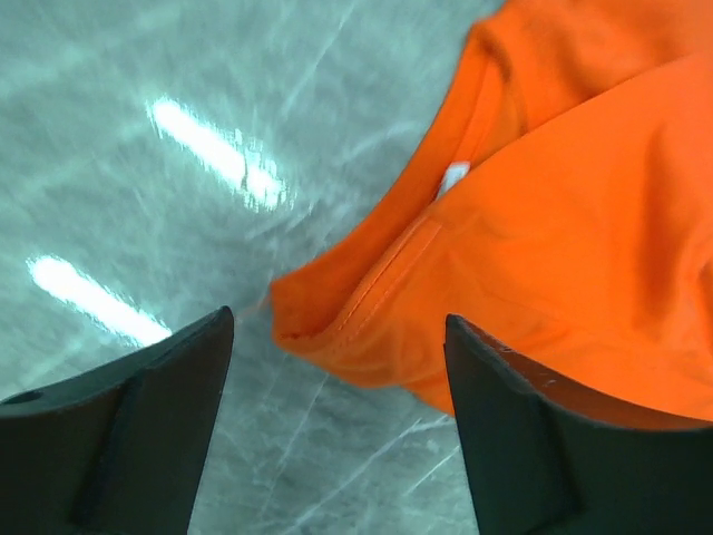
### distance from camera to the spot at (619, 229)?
I'd estimate 25.4 centimeters.

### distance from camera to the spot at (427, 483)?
I'd estimate 23.9 centimeters.

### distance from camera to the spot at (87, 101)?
I'd estimate 18.0 centimeters.

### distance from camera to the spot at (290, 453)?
I'd estimate 21.7 centimeters.

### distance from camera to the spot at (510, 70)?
I'd estimate 22.2 centimeters.

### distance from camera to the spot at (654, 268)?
I'd estimate 26.0 centimeters.

